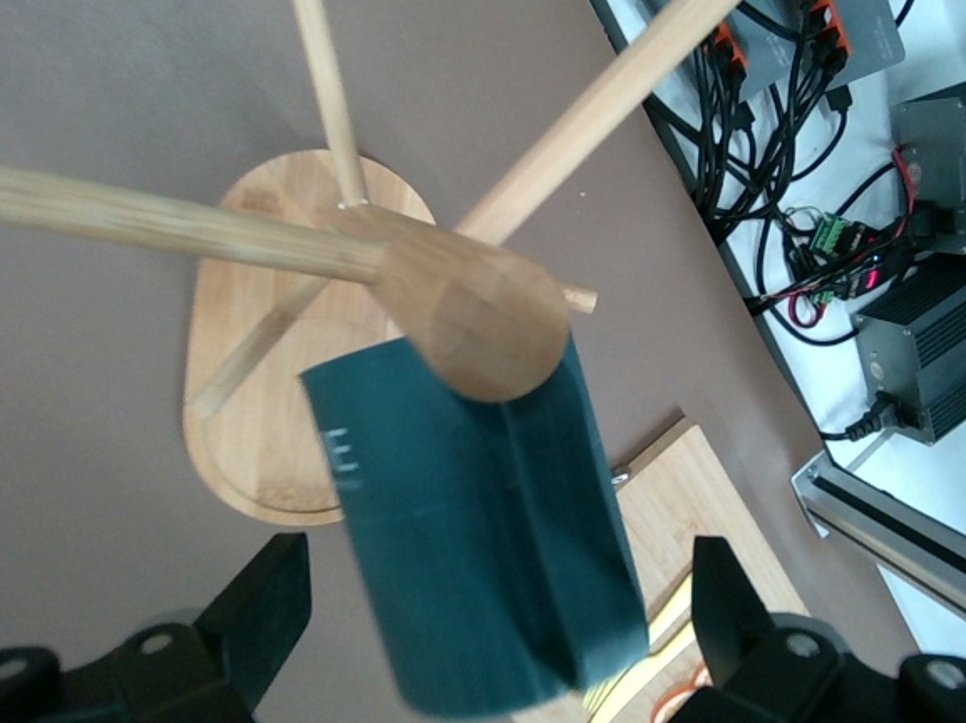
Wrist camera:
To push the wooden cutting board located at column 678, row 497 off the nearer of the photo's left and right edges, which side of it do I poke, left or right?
left
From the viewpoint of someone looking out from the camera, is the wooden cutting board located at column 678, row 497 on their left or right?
right
